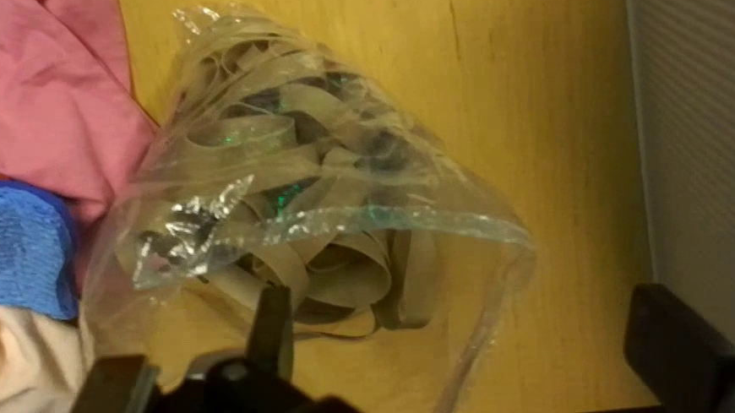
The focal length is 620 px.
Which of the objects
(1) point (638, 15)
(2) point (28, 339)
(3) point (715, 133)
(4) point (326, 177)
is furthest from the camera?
(2) point (28, 339)

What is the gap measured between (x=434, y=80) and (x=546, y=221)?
0.404ft

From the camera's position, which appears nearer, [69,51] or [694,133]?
[694,133]

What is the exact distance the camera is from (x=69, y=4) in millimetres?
377

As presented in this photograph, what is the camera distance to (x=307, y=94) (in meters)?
0.254

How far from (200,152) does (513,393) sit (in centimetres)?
36.0

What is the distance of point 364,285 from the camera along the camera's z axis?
0.252 meters

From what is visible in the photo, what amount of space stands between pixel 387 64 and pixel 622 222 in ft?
0.613

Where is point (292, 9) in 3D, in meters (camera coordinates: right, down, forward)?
(-0.044, -0.116, 0.374)

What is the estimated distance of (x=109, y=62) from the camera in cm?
39.0

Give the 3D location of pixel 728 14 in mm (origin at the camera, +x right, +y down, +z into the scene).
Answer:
(138, -73, 246)

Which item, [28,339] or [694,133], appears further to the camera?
[28,339]

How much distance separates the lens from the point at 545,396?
49.4 centimetres

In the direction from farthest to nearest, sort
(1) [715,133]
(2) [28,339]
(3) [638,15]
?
(2) [28,339], (3) [638,15], (1) [715,133]

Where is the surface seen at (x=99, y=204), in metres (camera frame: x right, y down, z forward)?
(-0.164, -0.001, 0.376)

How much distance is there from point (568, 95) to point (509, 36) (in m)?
0.051

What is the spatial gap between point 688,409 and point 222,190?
6.02 inches

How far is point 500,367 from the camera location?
48.5 cm

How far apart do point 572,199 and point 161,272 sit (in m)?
0.291

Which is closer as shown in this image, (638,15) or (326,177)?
(326,177)

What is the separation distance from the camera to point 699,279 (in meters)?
0.340

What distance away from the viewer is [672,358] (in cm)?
14.4

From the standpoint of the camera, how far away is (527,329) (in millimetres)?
465
